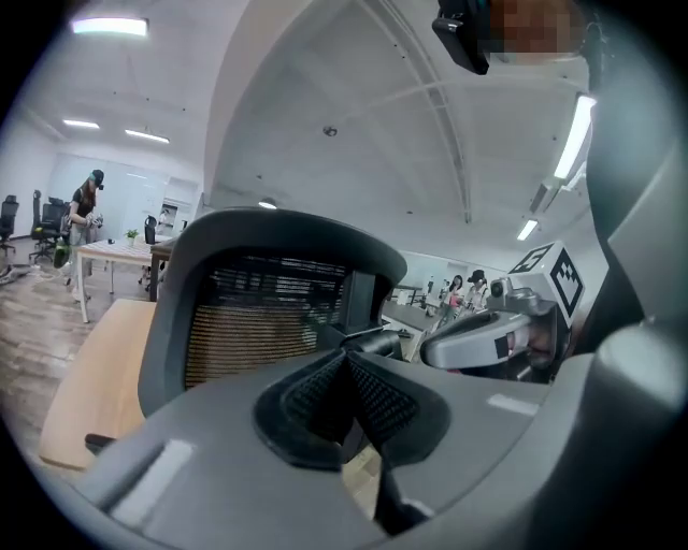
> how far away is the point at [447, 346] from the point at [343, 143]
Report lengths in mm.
3734 millimetres
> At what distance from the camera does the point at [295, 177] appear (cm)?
449.0 centimetres
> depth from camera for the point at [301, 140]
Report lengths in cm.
277.8 centimetres
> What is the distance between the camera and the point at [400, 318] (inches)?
67.7 inches
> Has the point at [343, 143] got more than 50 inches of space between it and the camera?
Yes
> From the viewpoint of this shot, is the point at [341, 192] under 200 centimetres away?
No
